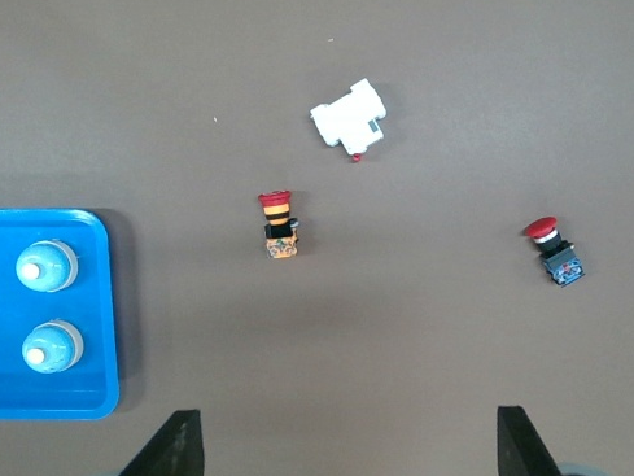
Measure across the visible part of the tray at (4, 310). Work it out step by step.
True size: about 26.3 cm
Opposite edges: (42, 209), (42, 418)
Size in pixels = 418 - 209 = 209 px
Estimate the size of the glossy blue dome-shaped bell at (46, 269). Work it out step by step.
True size: about 5.9 cm
Opposite edges: (46, 241), (46, 291)
Size in pixels = 291 - 241 = 50 px
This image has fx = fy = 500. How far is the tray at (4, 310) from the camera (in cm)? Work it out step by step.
Depth = focal length * true size / size in pixels = 500 * 26.3 / 209 = 62.9 cm
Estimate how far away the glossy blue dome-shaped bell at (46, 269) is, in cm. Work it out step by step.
Depth = focal length * true size / size in pixels = 500 * 5.9 / 50 = 59.0 cm
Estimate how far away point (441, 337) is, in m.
0.628
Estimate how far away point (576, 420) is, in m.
0.636
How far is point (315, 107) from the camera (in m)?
0.597
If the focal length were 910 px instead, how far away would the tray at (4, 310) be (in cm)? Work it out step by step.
Depth = focal length * true size / size in pixels = 910 * 26.3 / 209 = 114.5 cm
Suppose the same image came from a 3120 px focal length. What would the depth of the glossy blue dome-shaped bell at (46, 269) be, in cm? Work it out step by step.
Depth = focal length * true size / size in pixels = 3120 * 5.9 / 50 = 368.2 cm
